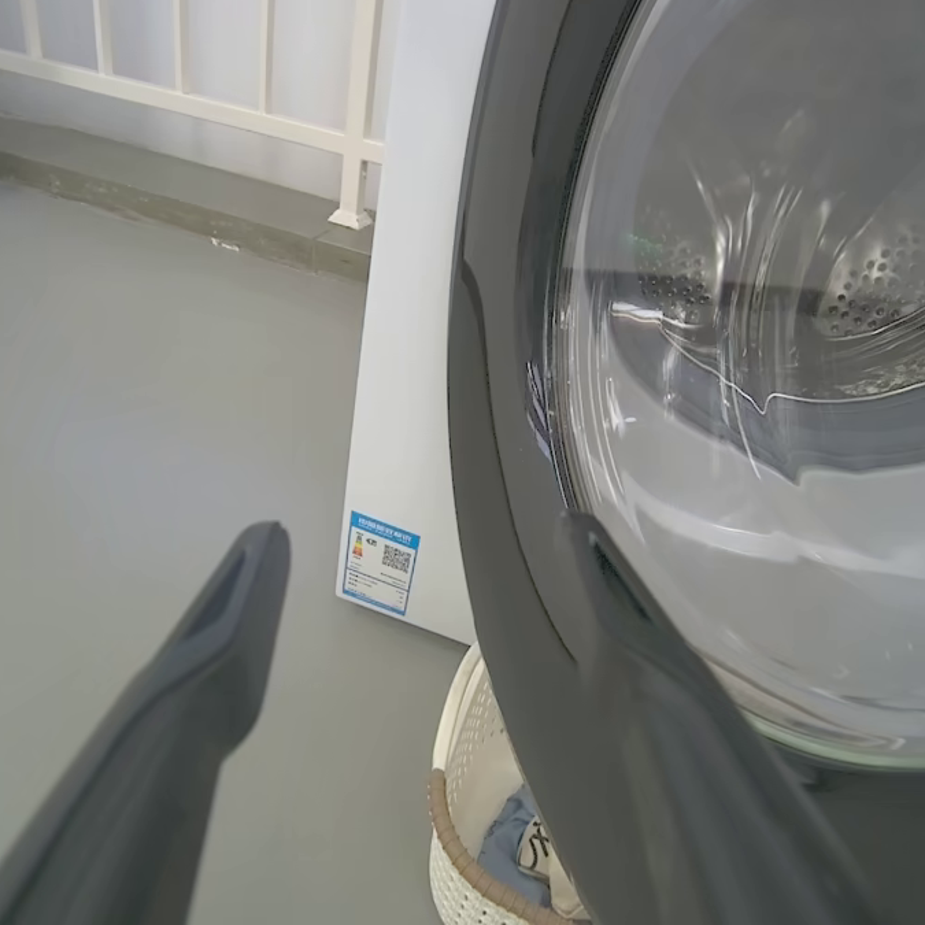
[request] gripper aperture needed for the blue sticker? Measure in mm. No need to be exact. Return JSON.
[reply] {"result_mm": 65}
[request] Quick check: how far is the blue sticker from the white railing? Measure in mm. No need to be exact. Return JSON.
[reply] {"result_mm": 1058}
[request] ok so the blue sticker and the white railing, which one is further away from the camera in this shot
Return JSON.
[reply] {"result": "white railing"}
